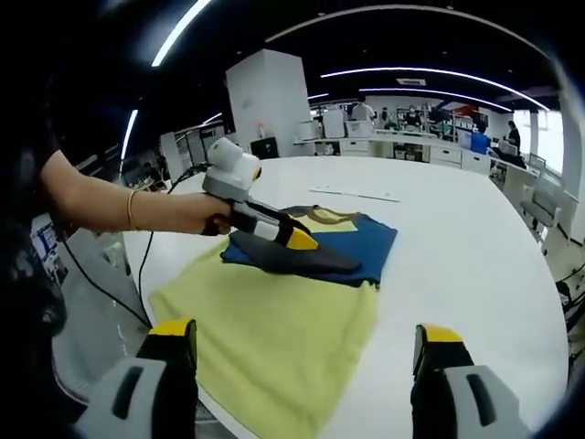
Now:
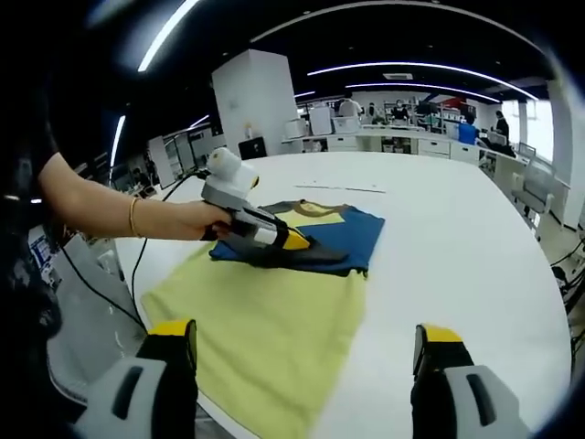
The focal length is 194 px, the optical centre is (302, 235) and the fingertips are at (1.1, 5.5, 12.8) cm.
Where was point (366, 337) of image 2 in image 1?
[376, 347]
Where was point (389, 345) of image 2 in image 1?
[397, 355]
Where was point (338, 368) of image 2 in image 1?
[348, 375]
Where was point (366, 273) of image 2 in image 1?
[378, 284]
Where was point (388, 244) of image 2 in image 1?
[399, 255]
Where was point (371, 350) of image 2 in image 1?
[380, 360]
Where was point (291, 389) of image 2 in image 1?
[298, 393]
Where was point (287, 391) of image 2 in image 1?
[294, 395]
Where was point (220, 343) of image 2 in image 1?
[227, 345]
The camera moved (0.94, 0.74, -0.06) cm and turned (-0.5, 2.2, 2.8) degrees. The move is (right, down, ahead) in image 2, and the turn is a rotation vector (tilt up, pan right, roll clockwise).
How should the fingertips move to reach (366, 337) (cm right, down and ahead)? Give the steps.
Same point in image 1: (376, 347)
Lens distortion: too large to triangulate
Depth ≈ 18.0 cm
Right of the camera ≈ 7.0 cm
Down from the camera ≈ 11.0 cm
From the fingertips = (right, down, depth) − fingertips = (7.0, 11.0, 18.0) − (1.1, 5.5, 12.8) = (5.9, 5.5, 5.2) cm
Would the fingertips close on that exact spot? no
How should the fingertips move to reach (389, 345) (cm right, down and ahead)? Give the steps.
Same point in image 1: (397, 355)
Lens distortion: too large to triangulate
Depth ≈ 16.6 cm
Right of the camera ≈ 9.3 cm
Down from the camera ≈ 11.6 cm
From the fingertips = (right, down, depth) − fingertips = (9.3, 11.6, 16.6) − (1.1, 5.5, 12.8) = (8.2, 6.1, 3.8) cm
Would the fingertips close on that exact spot? no
